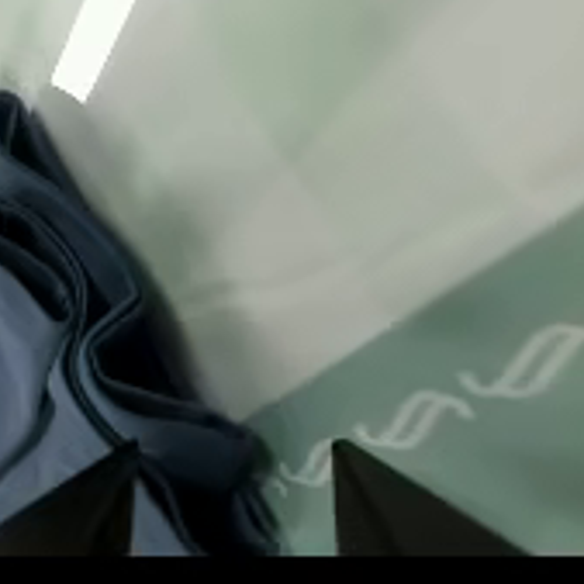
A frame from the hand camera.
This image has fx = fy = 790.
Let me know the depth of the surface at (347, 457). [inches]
Approximately 7.2 inches.

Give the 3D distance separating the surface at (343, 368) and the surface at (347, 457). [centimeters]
approx 2.7 centimeters

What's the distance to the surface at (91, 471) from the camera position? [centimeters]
Approximately 16.6 centimeters.

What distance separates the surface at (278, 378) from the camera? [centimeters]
That's 22.0 centimeters.

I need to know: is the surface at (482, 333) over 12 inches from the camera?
No.

